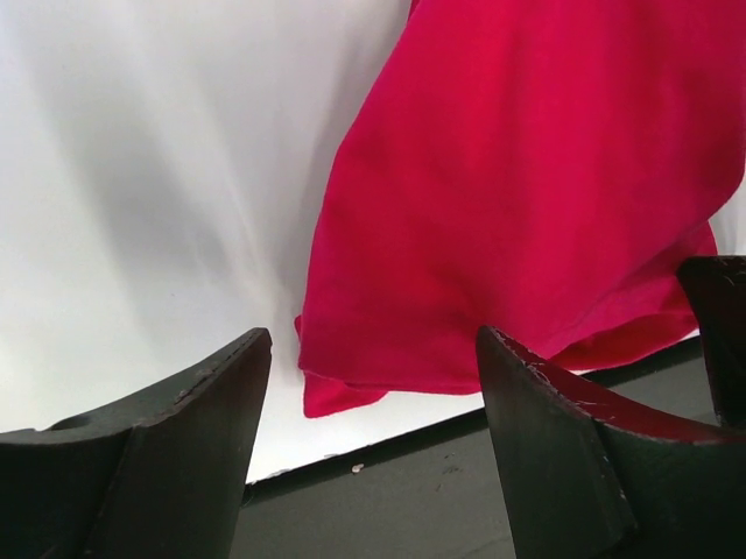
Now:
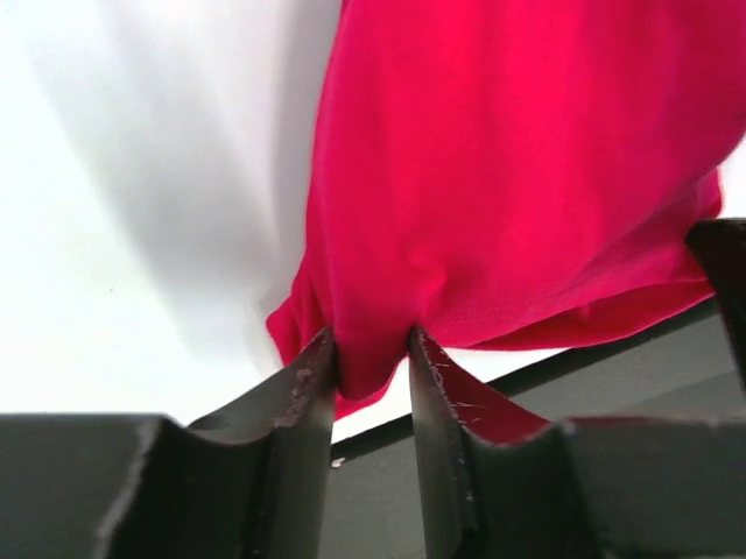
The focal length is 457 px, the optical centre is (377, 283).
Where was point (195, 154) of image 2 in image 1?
[259, 181]
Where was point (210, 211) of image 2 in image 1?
[266, 231]
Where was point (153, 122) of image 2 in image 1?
[226, 153]
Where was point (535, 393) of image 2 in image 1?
hidden
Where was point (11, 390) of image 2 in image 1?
[77, 379]
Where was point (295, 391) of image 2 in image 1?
on the gripper
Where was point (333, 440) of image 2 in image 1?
[355, 447]
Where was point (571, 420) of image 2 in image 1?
on the gripper
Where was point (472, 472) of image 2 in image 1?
on the gripper
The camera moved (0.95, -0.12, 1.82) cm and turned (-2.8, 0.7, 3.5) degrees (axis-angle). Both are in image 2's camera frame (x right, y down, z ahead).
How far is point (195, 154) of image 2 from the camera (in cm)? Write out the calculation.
In image 1: (259, 181)
Lens distortion: small
With the camera's turn undone = (259, 181) rotated by (2.8, -0.7, -3.5) degrees = (245, 165)
Parallax in x = 245 - 195 = 50 px
Pixels from centre = 245 - 377 = -132 px
Depth = (focal length × move right - pixels from centre × move ahead) / parallax = (457 × 0.95 - (-132) × 1.82) / 50 = (434.15 - (-240.24)) / 50 = 674.39 / 50 = 13.5 cm
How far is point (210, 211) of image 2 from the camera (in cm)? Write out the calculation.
In image 1: (266, 231)
Lens distortion: small
With the camera's turn undone = (266, 231) rotated by (2.8, -0.7, -3.5) degrees = (256, 215)
Parallax in x = 256 - 210 = 46 px
Pixels from centre = 256 - 377 = -121 px
Depth = (focal length × move right - pixels from centre × move ahead) / parallax = (457 × 0.95 - (-121) × 1.82) / 46 = (434.15 - (-220.22)) / 46 = 654.37 / 46 = 14.2 cm
